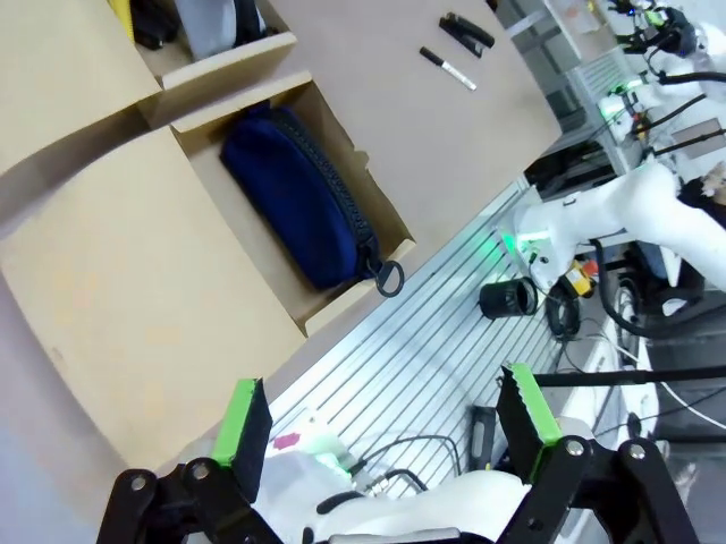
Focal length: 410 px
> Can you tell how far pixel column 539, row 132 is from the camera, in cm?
86.4 cm
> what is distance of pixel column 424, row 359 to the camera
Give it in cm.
75.8 cm
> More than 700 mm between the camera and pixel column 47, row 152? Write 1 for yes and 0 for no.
0
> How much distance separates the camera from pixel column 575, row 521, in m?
0.806 m
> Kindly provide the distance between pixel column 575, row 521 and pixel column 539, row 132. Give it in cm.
96.2 cm
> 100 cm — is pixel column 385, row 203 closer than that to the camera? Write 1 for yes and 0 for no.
1
